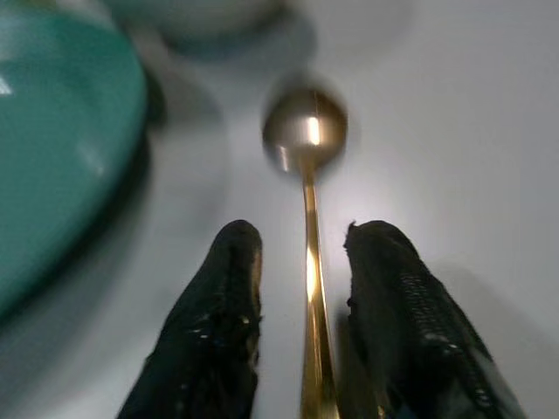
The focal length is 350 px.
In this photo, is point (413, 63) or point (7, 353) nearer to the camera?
point (7, 353)

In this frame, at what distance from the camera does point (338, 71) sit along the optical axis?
0.183 metres

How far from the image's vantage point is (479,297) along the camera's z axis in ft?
0.366

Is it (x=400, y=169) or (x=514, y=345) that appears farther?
(x=400, y=169)

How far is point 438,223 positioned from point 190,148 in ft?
0.358

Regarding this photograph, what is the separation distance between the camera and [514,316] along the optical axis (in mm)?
107

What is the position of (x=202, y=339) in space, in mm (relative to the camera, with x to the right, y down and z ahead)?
(-14, 23, 62)

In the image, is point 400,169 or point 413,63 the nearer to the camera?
point 400,169

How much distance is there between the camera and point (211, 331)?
0.063 metres

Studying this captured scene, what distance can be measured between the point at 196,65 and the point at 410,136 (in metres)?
0.123

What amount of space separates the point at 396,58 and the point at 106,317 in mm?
180

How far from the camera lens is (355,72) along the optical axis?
18.1 centimetres

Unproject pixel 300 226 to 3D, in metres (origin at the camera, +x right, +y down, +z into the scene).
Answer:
(0.008, 0.007, 0.133)

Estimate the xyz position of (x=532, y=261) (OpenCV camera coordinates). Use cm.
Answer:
(8.4, 1.8, 11.6)

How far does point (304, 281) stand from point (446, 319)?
0.061 m

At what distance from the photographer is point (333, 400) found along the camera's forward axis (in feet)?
0.330

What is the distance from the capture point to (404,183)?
139 mm

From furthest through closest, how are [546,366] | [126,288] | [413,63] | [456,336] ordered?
[413,63], [126,288], [546,366], [456,336]

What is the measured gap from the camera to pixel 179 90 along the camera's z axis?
186 millimetres

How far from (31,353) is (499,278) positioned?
15.6 centimetres

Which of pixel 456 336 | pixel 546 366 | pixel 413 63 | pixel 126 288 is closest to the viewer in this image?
pixel 456 336

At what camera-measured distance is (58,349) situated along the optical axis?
116 mm
